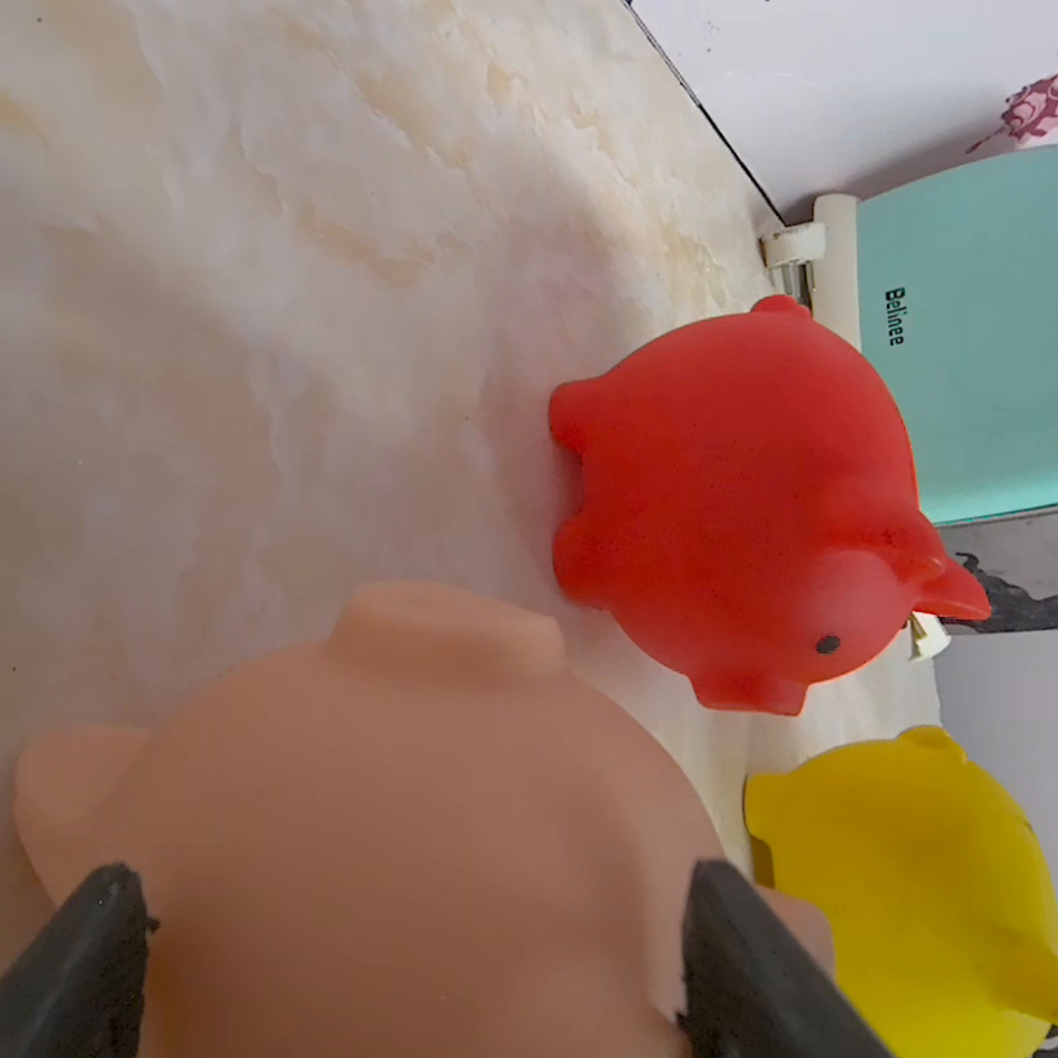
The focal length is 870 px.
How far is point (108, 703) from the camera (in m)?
0.16
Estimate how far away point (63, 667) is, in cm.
15.5
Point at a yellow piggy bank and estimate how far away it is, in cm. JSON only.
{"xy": [901, 840], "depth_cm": 33.0}
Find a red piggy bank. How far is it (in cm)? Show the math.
Pixel: (747, 540)
Edge pixels: (576, 600), (907, 436)
Span in the image = √((907 − 576)² + (600 − 436)²) = 369 px
True span ≈ 10.8 cm
Distance from the camera = focal length × true span ÷ span in the image = 870 × 10.8 ÷ 369 = 25.5 cm
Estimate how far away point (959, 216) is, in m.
0.55
